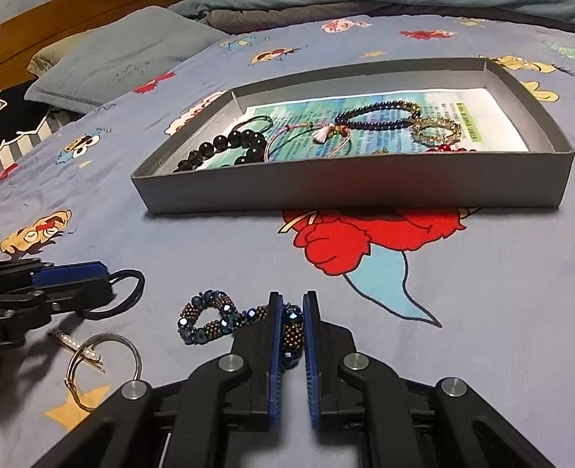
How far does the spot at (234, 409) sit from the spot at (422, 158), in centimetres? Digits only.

12.9

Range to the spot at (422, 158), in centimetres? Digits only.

13.5

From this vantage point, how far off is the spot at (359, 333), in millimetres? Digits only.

113

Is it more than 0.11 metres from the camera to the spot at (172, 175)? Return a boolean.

true

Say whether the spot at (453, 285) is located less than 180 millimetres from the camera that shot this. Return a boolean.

true

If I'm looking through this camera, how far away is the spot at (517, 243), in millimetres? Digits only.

119

